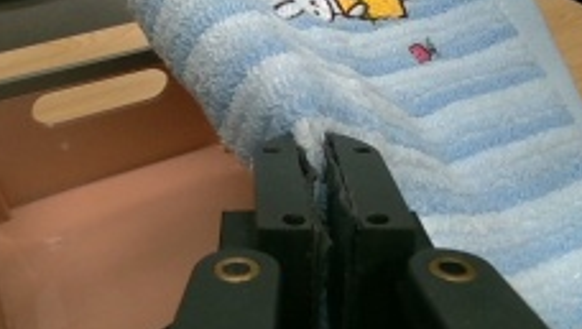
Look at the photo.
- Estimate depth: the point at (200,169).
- The depth is 0.378 m.
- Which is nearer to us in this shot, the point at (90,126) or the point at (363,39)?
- The point at (363,39).
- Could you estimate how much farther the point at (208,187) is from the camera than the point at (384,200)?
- Close to 0.281 m.
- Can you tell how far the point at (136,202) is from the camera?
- 0.353 m.
